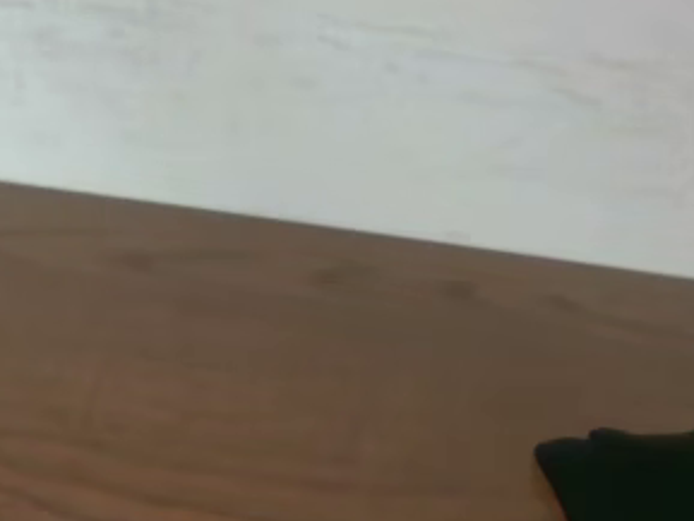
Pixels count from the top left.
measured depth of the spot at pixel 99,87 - 572 mm.
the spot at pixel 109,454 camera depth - 348 mm.
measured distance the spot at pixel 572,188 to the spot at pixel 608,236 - 51 mm.
